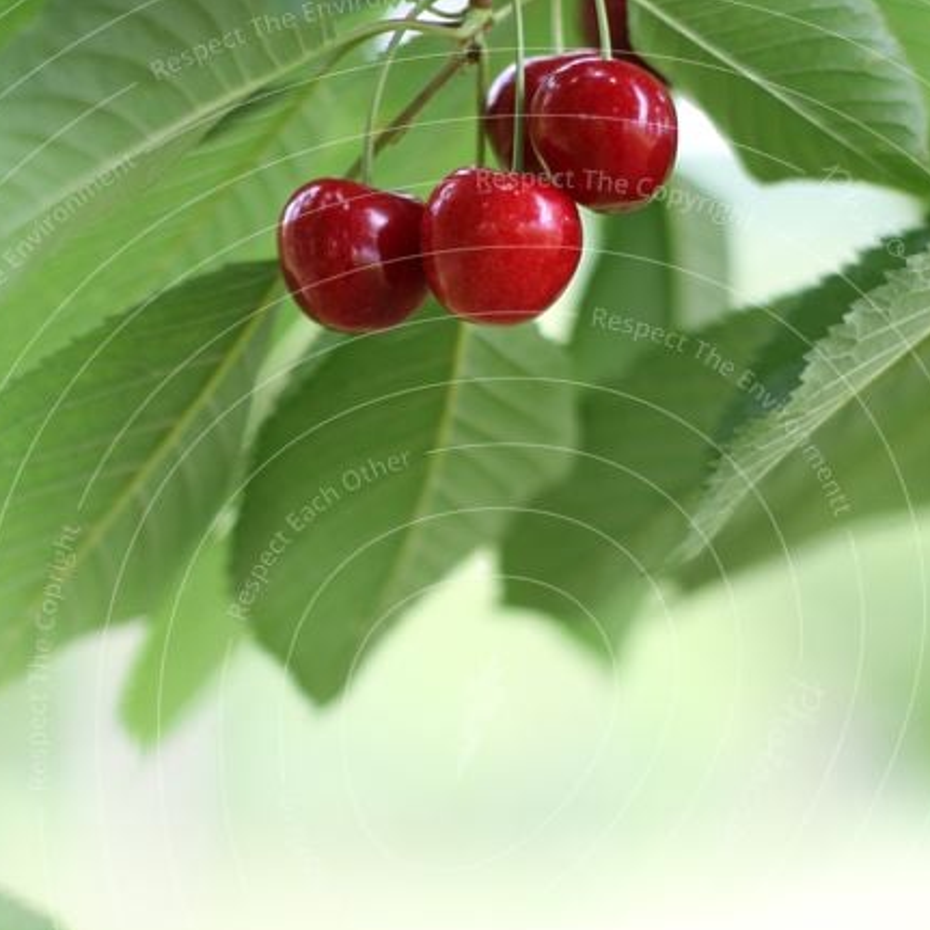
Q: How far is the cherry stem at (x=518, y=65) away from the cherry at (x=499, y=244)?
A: approx. 0.024 meters
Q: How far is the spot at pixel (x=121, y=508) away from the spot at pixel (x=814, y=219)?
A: approx. 0.118 meters
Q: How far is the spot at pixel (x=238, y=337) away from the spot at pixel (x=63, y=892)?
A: approx. 0.118 meters
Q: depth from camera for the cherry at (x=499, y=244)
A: approx. 0.375 meters
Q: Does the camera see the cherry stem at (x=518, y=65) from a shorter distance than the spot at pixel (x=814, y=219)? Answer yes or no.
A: yes
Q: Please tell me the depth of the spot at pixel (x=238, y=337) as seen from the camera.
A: approx. 0.420 meters
